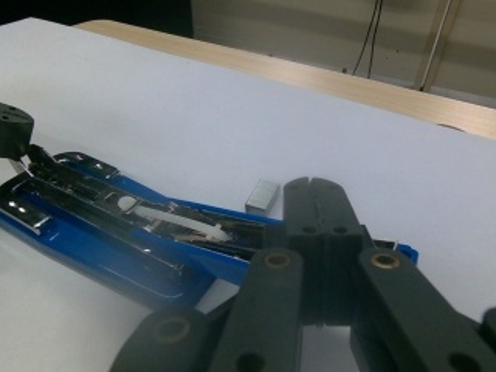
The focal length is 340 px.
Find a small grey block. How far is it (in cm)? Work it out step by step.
Location: (262, 197)
Opposite edges: (251, 192), (273, 203)
Span in pixels = √((273 - 251)² + (203 - 192)²) = 25 px
True span ≈ 1.5 cm
Depth = focal length × true span / span in pixels = 340 × 1.5 / 25 = 20.4 cm
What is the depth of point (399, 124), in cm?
26.8
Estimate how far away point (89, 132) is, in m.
0.253
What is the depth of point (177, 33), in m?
1.163
